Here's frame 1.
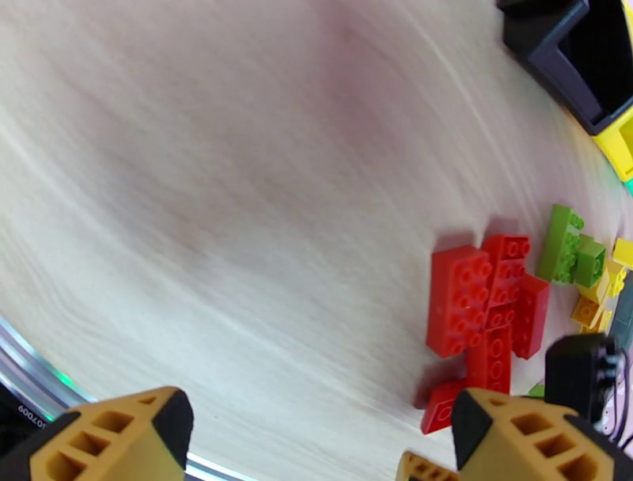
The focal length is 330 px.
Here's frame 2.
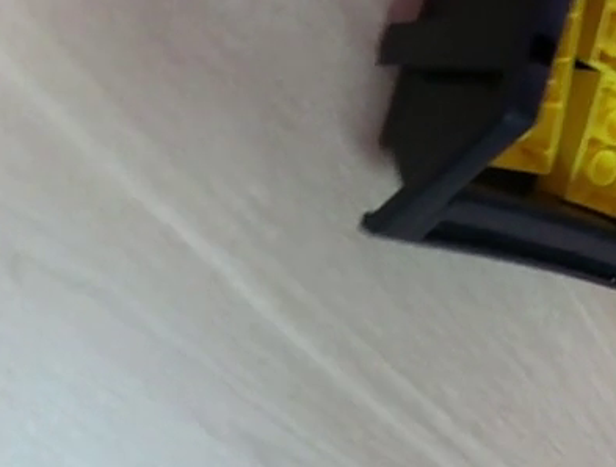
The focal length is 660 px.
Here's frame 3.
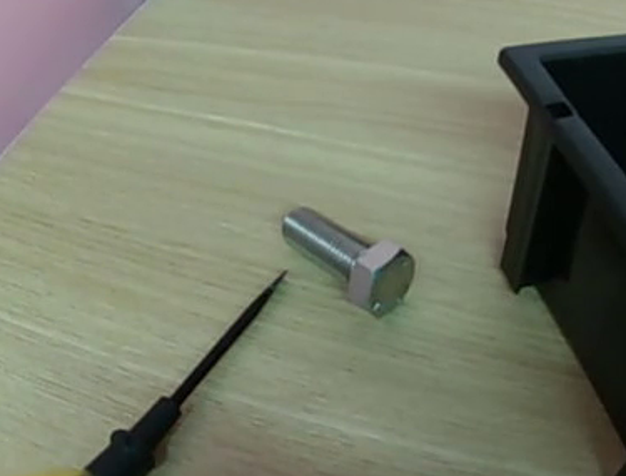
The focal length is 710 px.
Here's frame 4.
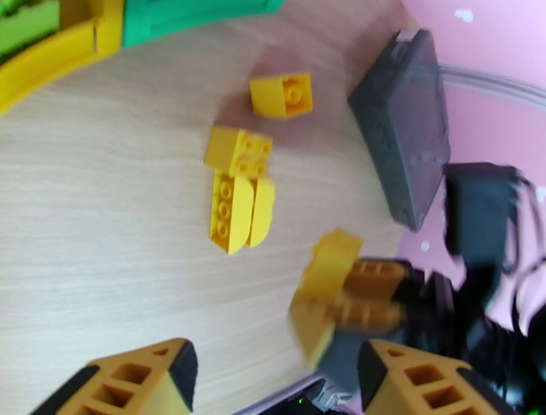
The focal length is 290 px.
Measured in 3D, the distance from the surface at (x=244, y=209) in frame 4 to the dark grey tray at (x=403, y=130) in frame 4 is 22.2 centimetres.
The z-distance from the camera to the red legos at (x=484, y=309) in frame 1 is 18.9 centimetres.
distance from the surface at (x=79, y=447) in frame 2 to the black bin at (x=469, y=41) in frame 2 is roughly 16.9 centimetres
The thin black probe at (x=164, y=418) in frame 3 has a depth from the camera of 20.7 centimetres.
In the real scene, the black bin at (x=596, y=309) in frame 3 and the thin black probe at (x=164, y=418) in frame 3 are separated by 13.4 centimetres, point to point.
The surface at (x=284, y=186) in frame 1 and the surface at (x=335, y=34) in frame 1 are 7.9 centimetres apart.
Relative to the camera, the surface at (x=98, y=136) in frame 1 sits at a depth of 11.2 centimetres.
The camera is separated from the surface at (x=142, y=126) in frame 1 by 11.9 centimetres.
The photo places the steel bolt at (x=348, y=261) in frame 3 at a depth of 23.8 centimetres.
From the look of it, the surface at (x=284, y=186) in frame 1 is 14.7 centimetres from the camera.
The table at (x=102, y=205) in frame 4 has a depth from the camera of 17.3 centimetres.
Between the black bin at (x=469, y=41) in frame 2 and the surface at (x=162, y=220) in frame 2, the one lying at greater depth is the surface at (x=162, y=220) in frame 2.
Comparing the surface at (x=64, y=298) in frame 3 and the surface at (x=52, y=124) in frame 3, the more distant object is the surface at (x=52, y=124) in frame 3.
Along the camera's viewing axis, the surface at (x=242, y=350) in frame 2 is 21.3 centimetres out.
